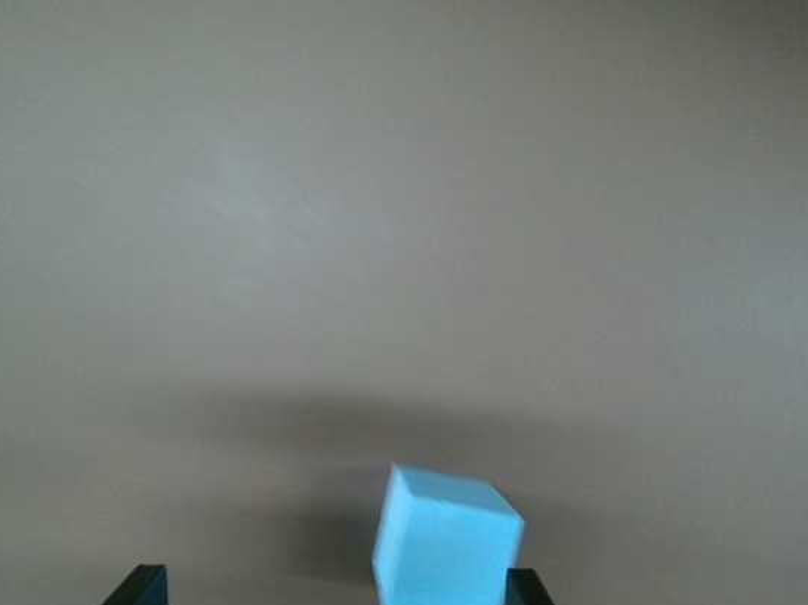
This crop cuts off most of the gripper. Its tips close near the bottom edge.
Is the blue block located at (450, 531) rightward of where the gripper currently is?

yes

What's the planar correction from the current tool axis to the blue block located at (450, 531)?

It's 4.5 centimeters right and 2.6 centimeters down in the gripper's frame.

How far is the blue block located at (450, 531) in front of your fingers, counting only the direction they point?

It's 10.0 centimeters.

